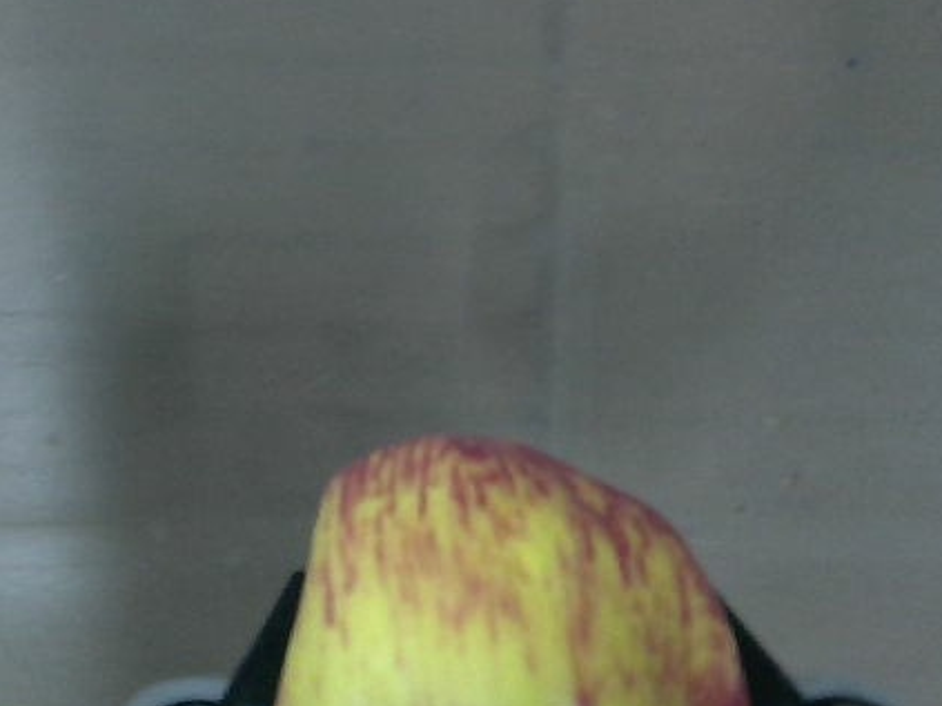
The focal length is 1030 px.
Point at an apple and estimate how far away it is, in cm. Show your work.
Pixel: (513, 655)
Edge pixels: (292, 630), (729, 630)
Size in the image = 729 - 292 = 437 px
Actual size ≈ 5.1 cm
Depth = focal length * actual size / size in the image = 1030 * 5.1 / 437 = 12.0 cm
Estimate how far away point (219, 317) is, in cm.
19.8
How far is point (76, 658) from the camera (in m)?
0.209
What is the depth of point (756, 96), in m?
0.191
